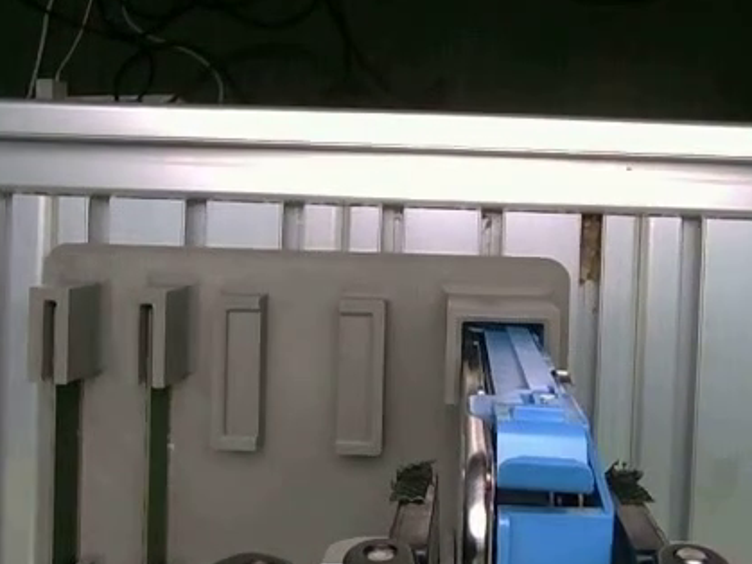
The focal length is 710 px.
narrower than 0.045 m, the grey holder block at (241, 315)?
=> yes
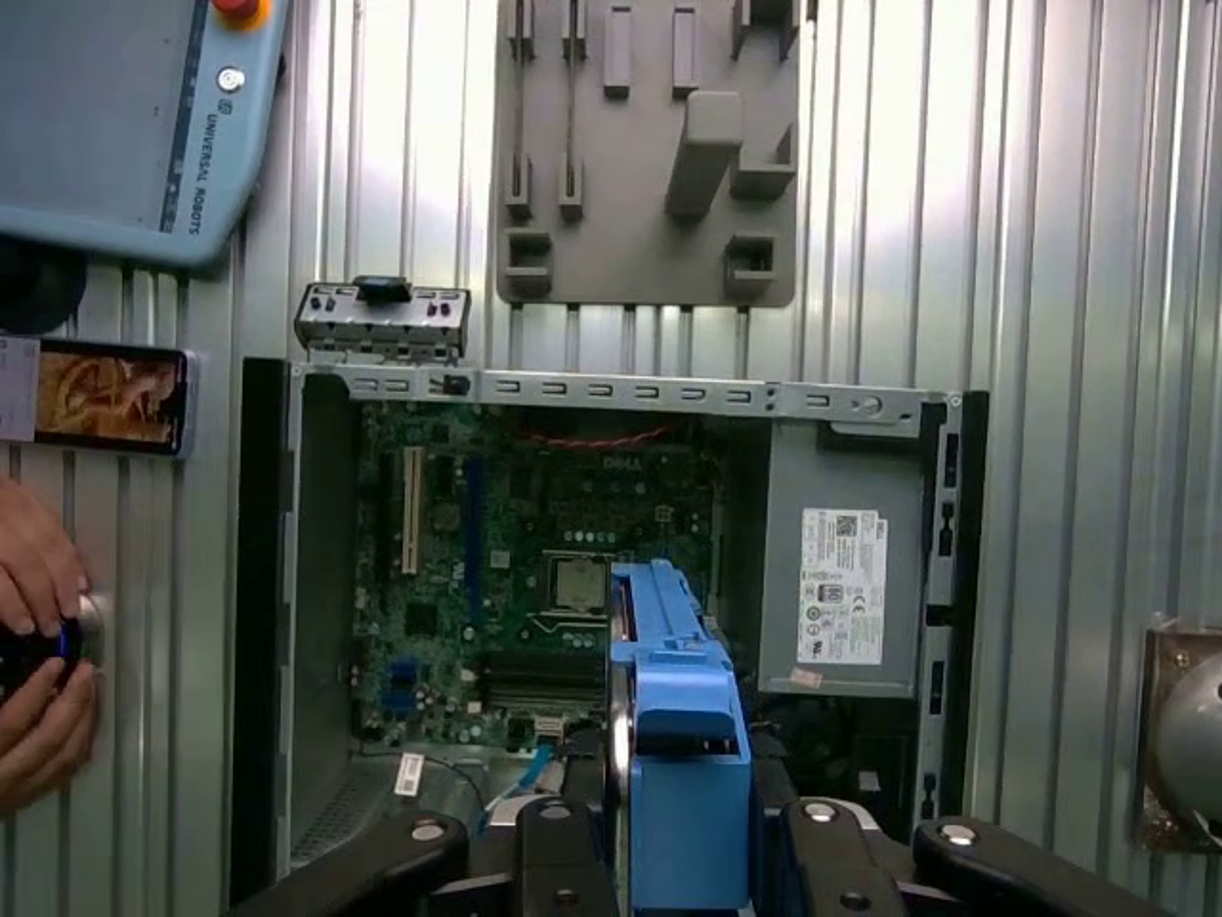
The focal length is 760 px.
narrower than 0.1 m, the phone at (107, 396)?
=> yes
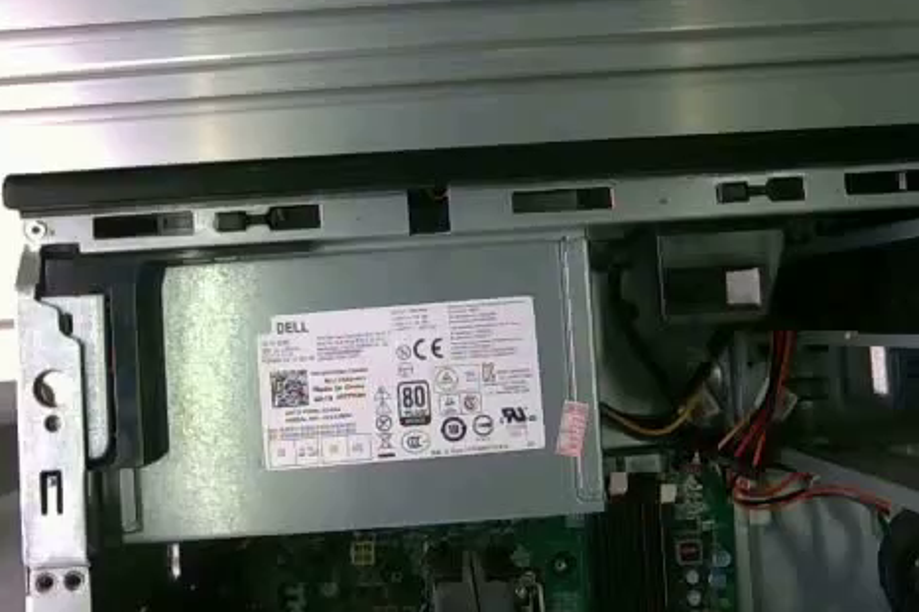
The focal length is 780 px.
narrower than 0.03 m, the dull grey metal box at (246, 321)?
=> no
